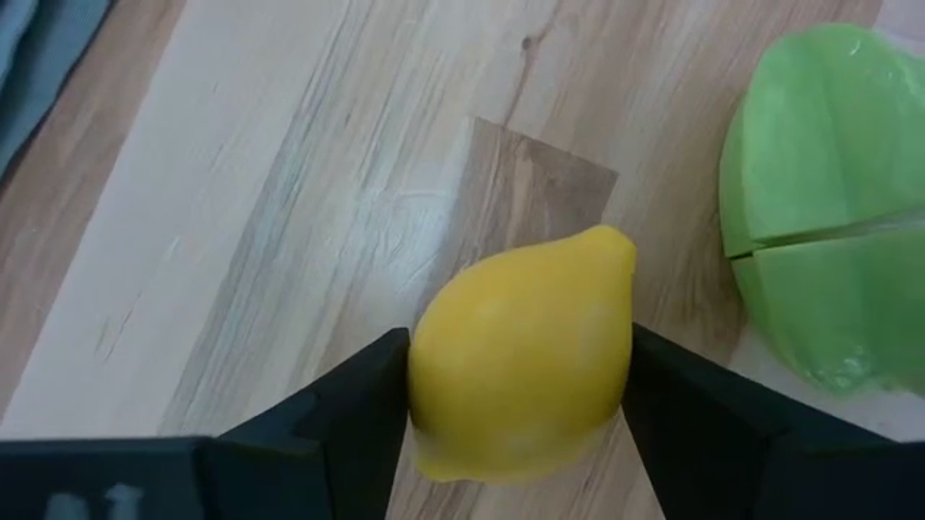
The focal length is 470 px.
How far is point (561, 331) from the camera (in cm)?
8.4
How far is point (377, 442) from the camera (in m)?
0.079
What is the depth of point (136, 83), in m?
0.133
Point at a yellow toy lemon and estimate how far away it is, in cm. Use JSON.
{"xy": [518, 358], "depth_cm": 8.3}
